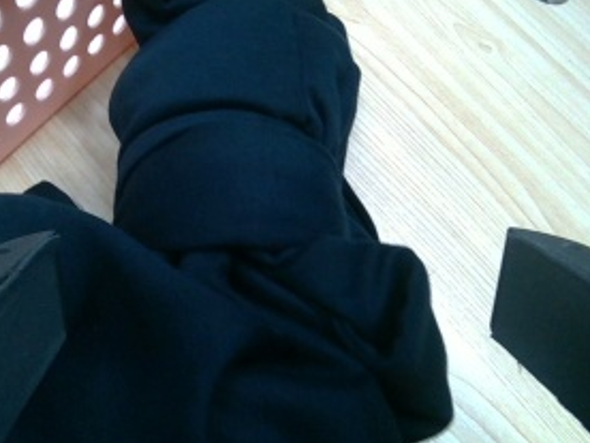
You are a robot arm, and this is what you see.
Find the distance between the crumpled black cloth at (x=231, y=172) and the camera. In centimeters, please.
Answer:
11.1 centimeters.
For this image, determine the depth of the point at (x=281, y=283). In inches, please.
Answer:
4.1 inches.
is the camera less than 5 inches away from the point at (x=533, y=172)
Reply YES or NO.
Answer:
NO
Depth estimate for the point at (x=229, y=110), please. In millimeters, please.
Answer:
It's roughly 124 millimeters from the lens.
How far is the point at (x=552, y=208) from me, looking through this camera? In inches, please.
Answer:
It's roughly 10.5 inches from the lens.
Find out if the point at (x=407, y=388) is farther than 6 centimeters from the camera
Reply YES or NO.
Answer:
YES
